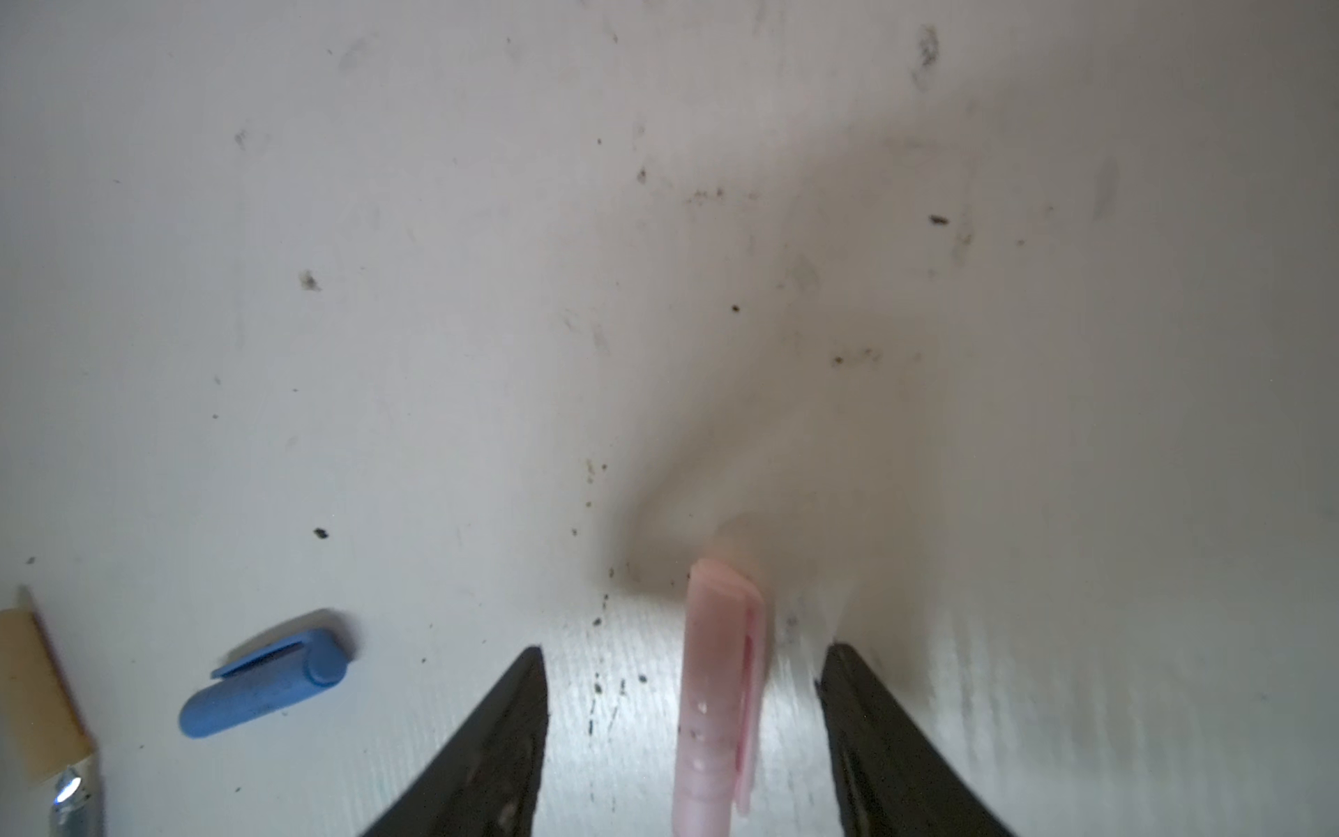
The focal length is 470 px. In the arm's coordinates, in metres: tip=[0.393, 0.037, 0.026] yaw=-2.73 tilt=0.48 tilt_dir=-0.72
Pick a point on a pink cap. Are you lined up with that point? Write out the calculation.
Pink cap: pixel (716, 688)
Where the gripper would land: (693, 639)
Gap right in the image ≈ 0.005 m
Gap up in the image ≈ -0.011 m
Image right, in the arm's axes = (cos(yaw), sin(yaw)) = (cos(-2.73), sin(-2.73)) = (-0.916, -0.400)
Image up, in the arm's axes = (-sin(yaw), cos(yaw)) = (0.400, -0.916)
Move = gap right × image right + gap up × image up = 0.005 × (-0.916, -0.400) + (-0.011) × (0.400, -0.916) = (-0.009, 0.008) m
New position = tip + move = (0.393, 0.037) + (-0.009, 0.008) = (0.384, 0.045) m
Distance to move = √((-0.009)² + 0.008²) = 0.012 m
Lined up (within 0.02 m)? 0.012 < 0.02, so yes
